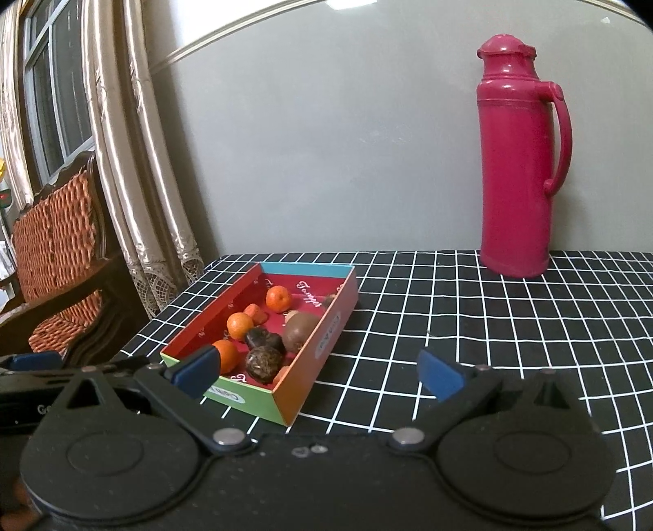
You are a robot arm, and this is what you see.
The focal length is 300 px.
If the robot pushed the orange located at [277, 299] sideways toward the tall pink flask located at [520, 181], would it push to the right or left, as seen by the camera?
right
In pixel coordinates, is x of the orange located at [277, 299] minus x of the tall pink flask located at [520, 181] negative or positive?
negative
